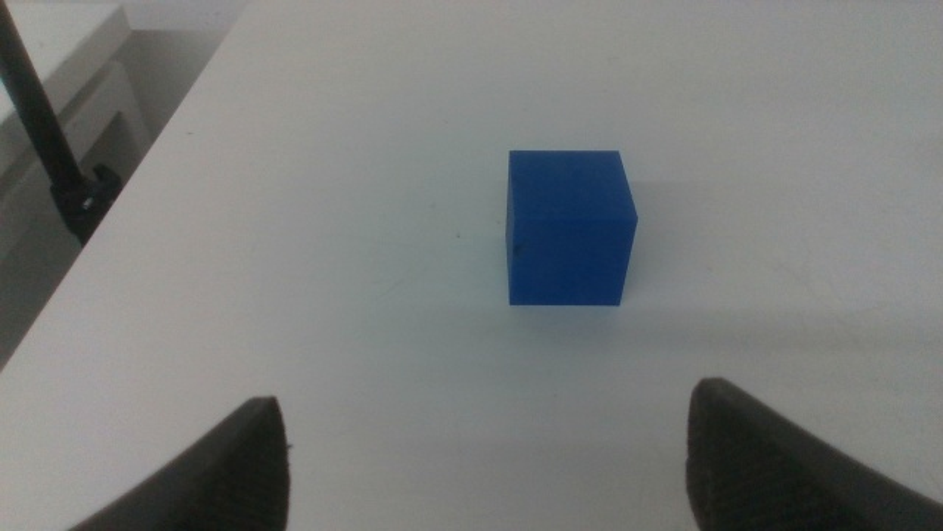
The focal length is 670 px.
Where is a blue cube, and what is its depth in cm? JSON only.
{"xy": [569, 226], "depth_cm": 25.7}
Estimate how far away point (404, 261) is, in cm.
31.3
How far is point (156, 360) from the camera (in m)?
0.269
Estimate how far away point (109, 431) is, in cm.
24.5
